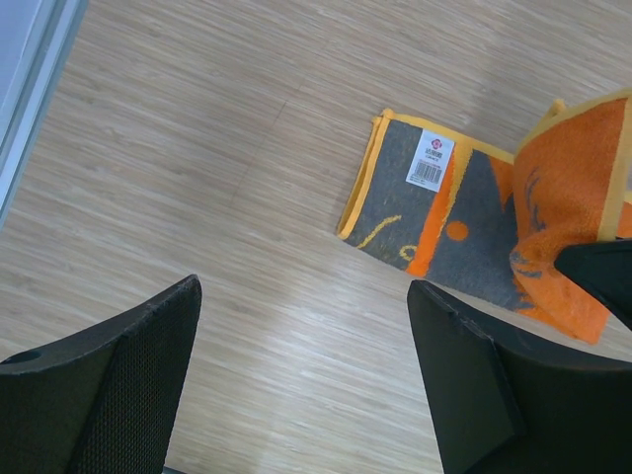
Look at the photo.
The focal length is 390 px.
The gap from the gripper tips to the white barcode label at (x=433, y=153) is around 23.3 cm.
